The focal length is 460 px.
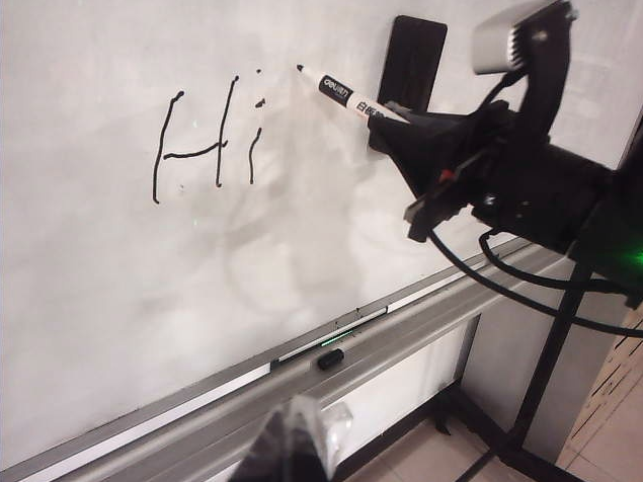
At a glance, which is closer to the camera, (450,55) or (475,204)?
(475,204)

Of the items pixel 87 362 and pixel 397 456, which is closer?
pixel 87 362

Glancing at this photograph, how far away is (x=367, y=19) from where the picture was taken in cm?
39.6

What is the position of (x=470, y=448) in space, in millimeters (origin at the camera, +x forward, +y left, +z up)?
(1653, -536, -746)

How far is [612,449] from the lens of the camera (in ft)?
5.461

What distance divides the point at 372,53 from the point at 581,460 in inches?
69.31

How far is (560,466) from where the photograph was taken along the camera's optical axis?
153.3 centimetres

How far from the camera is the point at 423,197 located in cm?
26.5

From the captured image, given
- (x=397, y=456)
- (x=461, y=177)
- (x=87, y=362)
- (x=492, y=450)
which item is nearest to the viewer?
(x=461, y=177)

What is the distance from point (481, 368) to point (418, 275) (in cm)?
113.3

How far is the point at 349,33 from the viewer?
0.391 metres

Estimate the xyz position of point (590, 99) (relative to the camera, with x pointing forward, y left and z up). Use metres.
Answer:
(0.785, -0.462, 0.242)

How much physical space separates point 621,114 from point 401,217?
65.3 cm

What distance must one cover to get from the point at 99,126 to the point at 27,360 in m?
0.176

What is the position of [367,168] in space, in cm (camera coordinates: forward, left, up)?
(48.1, -4.8, 7.6)

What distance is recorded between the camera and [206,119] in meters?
0.337

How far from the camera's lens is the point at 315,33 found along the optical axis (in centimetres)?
36.8

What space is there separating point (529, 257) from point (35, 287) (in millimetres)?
776

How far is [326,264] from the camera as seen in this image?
510mm

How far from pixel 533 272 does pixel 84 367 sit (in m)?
0.699

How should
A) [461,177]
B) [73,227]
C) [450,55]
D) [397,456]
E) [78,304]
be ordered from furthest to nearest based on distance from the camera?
[397,456] → [450,55] → [78,304] → [73,227] → [461,177]

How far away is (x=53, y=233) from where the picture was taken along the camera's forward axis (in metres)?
0.302

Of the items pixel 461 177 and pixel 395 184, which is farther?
pixel 395 184
